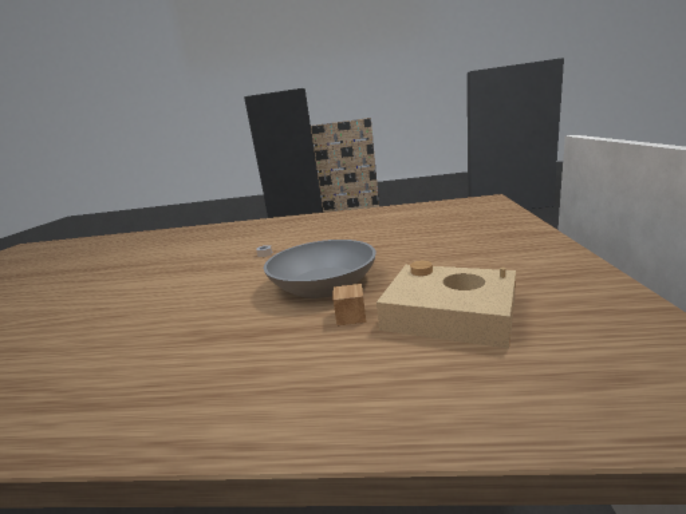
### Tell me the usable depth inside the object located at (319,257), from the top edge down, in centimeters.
3 cm

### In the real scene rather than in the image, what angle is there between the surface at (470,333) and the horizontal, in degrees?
90°

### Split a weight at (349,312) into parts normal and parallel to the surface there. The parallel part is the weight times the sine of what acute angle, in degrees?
90°

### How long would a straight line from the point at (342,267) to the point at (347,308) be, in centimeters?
16 cm

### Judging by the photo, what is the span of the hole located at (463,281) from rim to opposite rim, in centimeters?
4 cm

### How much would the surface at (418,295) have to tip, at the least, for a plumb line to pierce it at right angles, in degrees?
0°

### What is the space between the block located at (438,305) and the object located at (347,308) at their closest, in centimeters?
2 cm

